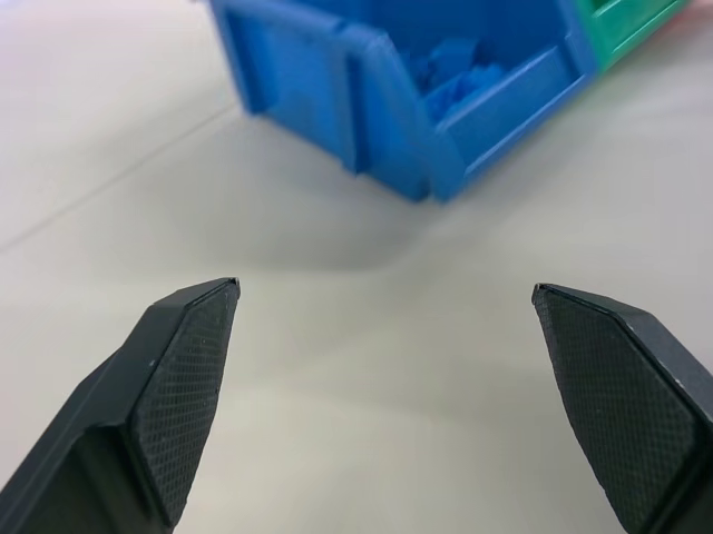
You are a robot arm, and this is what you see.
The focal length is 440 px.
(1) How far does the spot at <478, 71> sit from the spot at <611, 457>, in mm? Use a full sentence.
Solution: A string stretched from the spot at <611, 457> to the spot at <478, 71> would measure 223 mm.
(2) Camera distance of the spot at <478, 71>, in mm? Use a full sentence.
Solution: Measured from the camera, the spot at <478, 71> is 243 mm away.
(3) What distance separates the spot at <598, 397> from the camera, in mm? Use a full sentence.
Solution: The spot at <598, 397> sits 76 mm from the camera.
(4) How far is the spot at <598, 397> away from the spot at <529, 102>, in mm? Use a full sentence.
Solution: A straight line from the spot at <598, 397> to the spot at <529, 102> would be 167 mm long.
